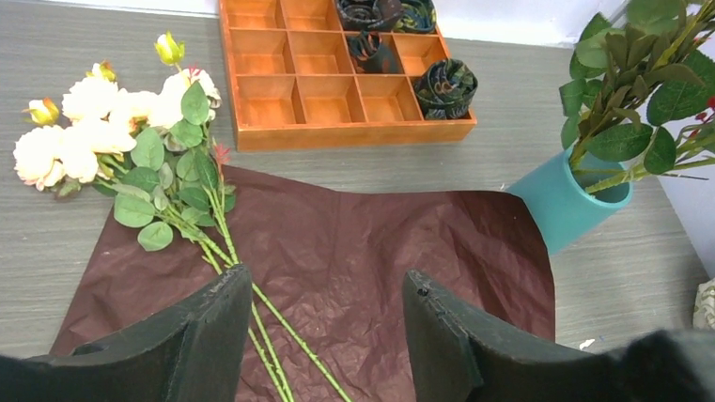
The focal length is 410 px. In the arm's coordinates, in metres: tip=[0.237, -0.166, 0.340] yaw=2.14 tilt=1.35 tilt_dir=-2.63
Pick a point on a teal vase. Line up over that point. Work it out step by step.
Teal vase: pixel (567, 211)
Spot straight below the gripper: (251, 377)
Gap right in the image ≈ 0.259 m
Gap up in the image ≈ 0.130 m
Image right, in the arm's axes = (cos(yaw), sin(yaw)) = (cos(2.14), sin(2.14)) = (-0.539, 0.842)
Image up, in the arm's axes = (-sin(yaw), cos(yaw)) = (-0.842, -0.539)
Move = gap right × image right + gap up × image up = 0.259 × (-0.539, 0.842) + 0.130 × (-0.842, -0.539) = (-0.249, 0.148) m
New position = tip + move = (0.237, -0.166) + (-0.249, 0.148) = (-0.012, -0.018) m
Distance to move = √((-0.249)² + 0.148²) = 0.290 m
Lined up already (within 0.02 m)? 0.290 ≥ 0.02, so no
